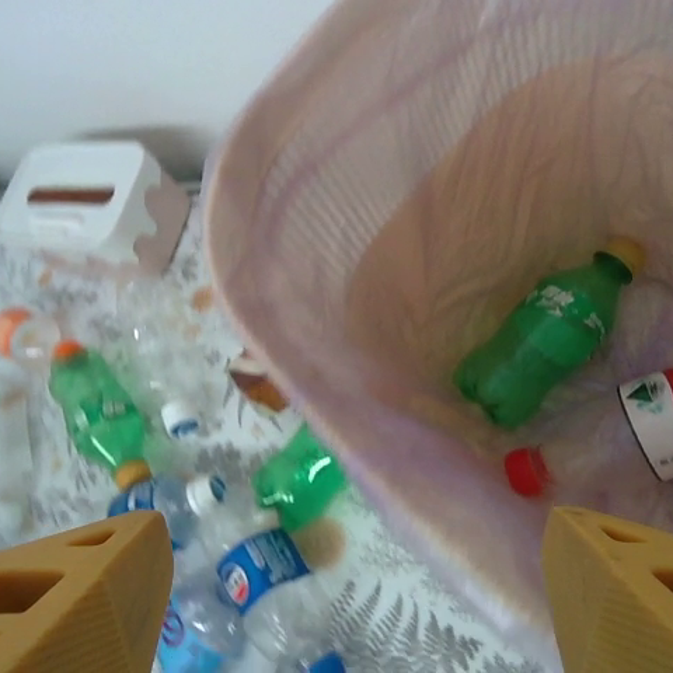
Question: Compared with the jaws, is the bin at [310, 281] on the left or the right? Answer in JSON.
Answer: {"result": "left"}

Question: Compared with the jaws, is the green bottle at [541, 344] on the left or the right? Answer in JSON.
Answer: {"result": "right"}

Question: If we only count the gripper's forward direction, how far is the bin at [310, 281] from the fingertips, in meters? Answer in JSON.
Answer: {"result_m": 0.154}

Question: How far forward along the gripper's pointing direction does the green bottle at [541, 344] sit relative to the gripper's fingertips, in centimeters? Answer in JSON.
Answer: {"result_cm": 26.4}

